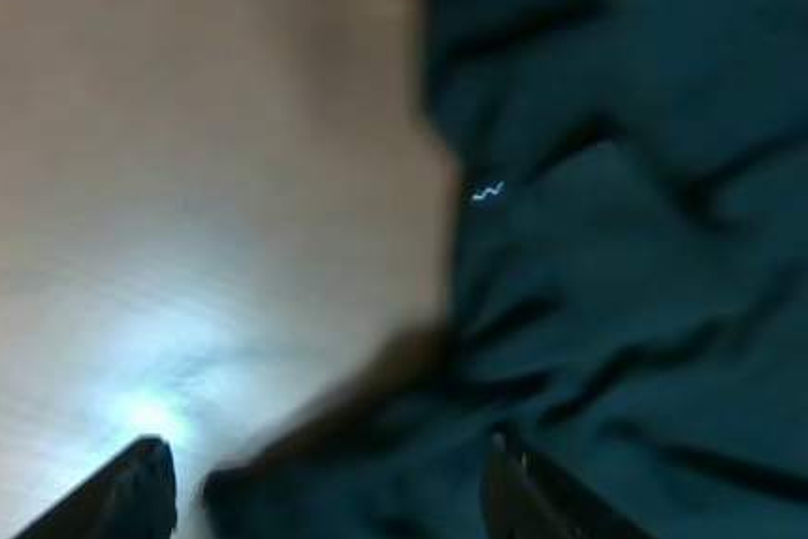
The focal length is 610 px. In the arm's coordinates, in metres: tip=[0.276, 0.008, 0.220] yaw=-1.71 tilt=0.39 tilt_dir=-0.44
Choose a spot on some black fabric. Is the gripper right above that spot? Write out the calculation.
Black fabric: pixel (678, 104)
Spot straight below the gripper: (274, 273)
Offset right in the picture: about 0.221 m
Offset up in the picture: about 0.094 m
Picture right, in the arm's axes = (cos(yaw), sin(yaw)) = (cos(-1.71), sin(-1.71)) = (-0.139, -0.990)
Picture up, in the arm's axes = (-sin(yaw), cos(yaw)) = (0.990, -0.139)
Move = offset right * picture right + offset up * picture up = 0.221 * (-0.139, -0.990) + 0.094 * (0.990, -0.139) = (0.062, -0.232) m
Target = tip + move = (0.276, 0.008) + (0.062, -0.232) = (0.338, -0.224) m
Length of the move = sqrt(0.062^2 + (-0.232)^2) = 0.240 m
Lined up (within 0.02 m)? 0.240 >= 0.02, so no
